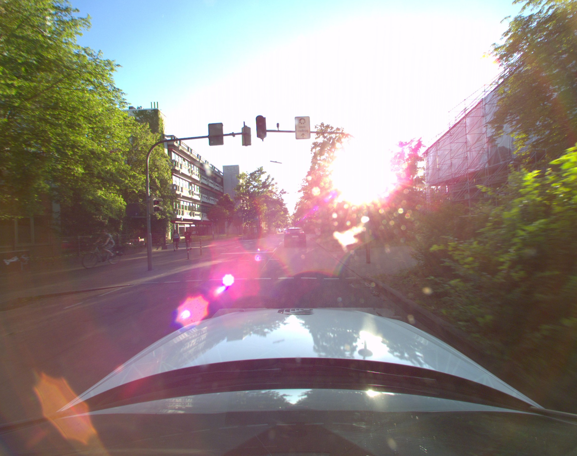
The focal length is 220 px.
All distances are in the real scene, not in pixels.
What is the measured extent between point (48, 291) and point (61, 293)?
19.6 inches

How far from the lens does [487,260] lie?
261cm

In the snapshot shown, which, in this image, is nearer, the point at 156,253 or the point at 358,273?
the point at 358,273

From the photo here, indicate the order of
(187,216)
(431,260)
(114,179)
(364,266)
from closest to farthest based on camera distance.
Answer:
(431,260) < (364,266) < (114,179) < (187,216)

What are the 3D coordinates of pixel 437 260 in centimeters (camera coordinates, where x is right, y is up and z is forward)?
(286, -67, 427)

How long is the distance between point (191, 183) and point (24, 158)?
3891cm

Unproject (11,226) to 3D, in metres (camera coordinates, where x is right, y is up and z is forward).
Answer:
(-17.74, 0.01, 13.65)

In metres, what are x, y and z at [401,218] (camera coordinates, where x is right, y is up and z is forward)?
(7.77, 0.61, 15.44)

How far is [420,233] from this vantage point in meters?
4.73

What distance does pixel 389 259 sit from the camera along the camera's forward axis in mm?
9053

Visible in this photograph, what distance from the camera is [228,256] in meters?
12.5

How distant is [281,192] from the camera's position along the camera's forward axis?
39952 mm

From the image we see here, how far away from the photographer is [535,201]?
2615 millimetres

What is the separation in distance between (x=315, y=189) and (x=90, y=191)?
21.0m

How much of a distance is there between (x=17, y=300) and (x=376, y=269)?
9.95 m

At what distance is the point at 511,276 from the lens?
7.05 feet

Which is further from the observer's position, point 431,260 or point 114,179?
point 114,179

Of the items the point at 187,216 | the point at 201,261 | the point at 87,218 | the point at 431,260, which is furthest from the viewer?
the point at 187,216

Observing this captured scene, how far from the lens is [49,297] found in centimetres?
571

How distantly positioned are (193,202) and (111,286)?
4222cm

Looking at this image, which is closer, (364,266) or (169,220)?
(364,266)

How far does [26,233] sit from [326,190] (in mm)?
25267

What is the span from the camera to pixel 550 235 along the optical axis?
2.48 m
